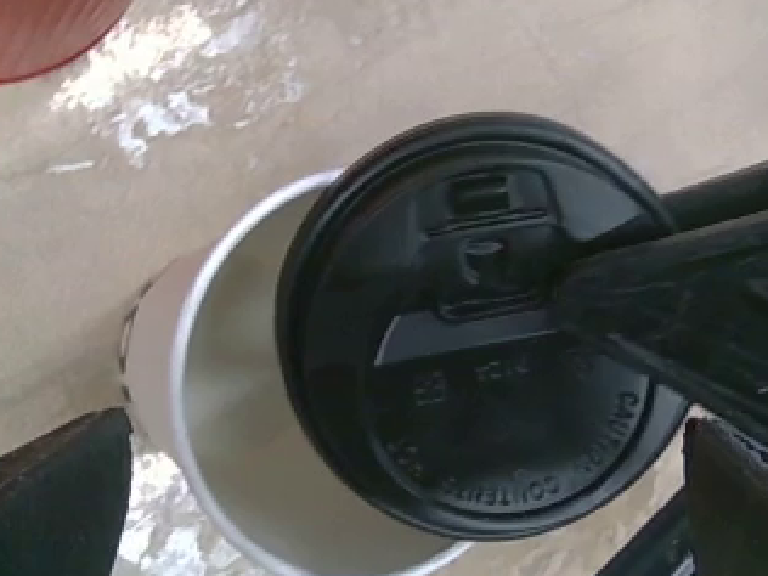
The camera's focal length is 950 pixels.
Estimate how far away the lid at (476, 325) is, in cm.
19.0
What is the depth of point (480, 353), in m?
0.186
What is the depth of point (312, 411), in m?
0.184
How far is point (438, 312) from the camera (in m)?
0.182
